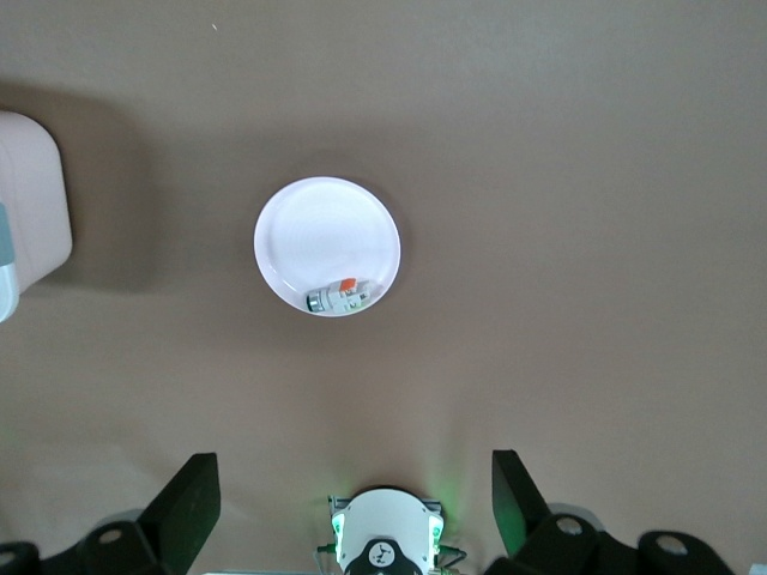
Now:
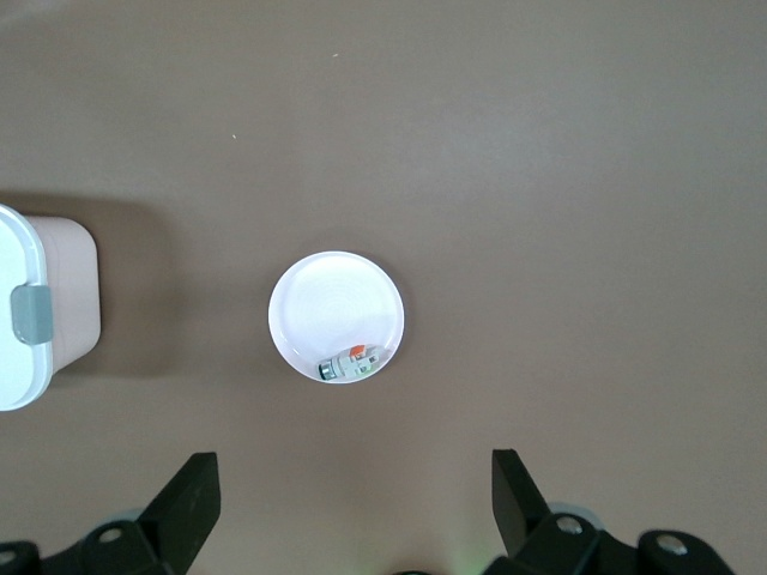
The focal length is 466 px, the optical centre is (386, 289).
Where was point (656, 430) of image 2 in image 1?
[641, 382]
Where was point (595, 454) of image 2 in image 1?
[577, 399]
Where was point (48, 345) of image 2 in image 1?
[11, 267]
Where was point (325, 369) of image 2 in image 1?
[313, 301]
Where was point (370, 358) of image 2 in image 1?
[361, 295]
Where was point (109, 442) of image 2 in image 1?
[91, 353]
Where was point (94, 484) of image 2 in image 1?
[79, 391]
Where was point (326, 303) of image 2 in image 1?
[317, 232]
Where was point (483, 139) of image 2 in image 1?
[511, 56]
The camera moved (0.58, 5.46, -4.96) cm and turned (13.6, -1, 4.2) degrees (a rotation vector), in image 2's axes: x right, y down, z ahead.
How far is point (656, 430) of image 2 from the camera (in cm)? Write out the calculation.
Match in image 1: (641, 382)
Lens distortion: small
With the camera's turn undone = (641, 382) rotated by (-13.6, 1, -4.2) degrees = (683, 485)
Shift in y = 485 - 430 = 55 px
Pixels from centre = 485 - 289 = 196 px
Depth = (focal length * move down - pixels from centre * move ahead) / shift = (466 * 5.46 - 196 * (-4.96)) / 55 = (2544.36 - (-972.16)) / 55 = 3516.52 / 55 = 63.9 cm
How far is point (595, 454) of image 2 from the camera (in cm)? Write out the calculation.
Match in image 1: (577, 399)
Lens distortion: small
With the camera's turn undone = (577, 399) rotated by (-13.6, 1, -4.2) degrees = (616, 510)
Shift in y = 510 - 454 = 56 px
Pixels from centre = 510 - 289 = 221 px
Depth = (focal length * move down - pixels from centre * move ahead) / shift = (466 * 5.46 - 221 * (-4.96)) / 56 = (2544.36 - (-1096.16)) / 56 = 3640.52 / 56 = 65.0 cm
